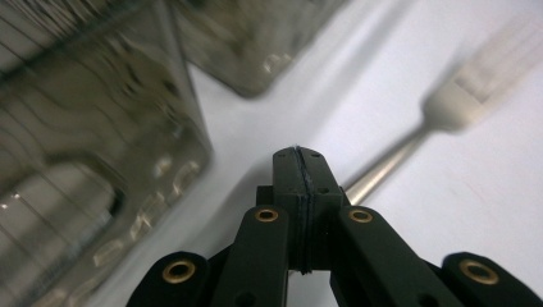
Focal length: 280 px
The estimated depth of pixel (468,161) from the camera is 0.119 metres.
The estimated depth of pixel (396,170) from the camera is 0.116 metres.
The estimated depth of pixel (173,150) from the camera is 0.085 metres.
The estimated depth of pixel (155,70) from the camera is 0.060 metres.
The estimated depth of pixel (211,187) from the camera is 0.112 metres.
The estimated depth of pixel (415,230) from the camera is 0.106 metres.
